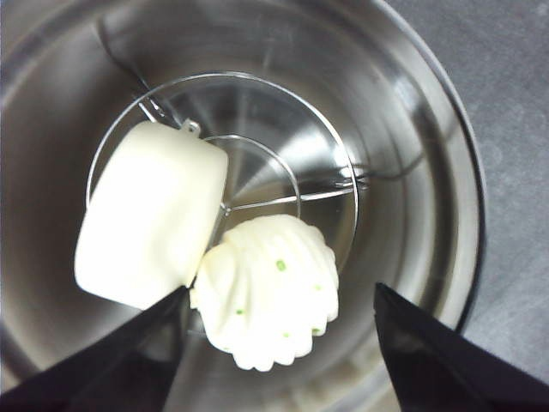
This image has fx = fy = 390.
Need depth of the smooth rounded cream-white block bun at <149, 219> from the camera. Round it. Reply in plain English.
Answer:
The z-distance from the camera to the smooth rounded cream-white block bun at <149, 219> is 0.12 meters.
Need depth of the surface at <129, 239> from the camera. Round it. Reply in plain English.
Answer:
The z-distance from the camera to the surface at <129, 239> is 0.12 meters.
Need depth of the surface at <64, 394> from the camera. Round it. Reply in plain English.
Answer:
The z-distance from the camera to the surface at <64, 394> is 0.07 meters.
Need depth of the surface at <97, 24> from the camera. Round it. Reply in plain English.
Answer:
The z-distance from the camera to the surface at <97, 24> is 0.13 meters.
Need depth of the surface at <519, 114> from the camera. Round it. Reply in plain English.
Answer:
The z-distance from the camera to the surface at <519, 114> is 0.24 meters.
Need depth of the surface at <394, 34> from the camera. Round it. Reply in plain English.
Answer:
The z-distance from the camera to the surface at <394, 34> is 0.11 meters.
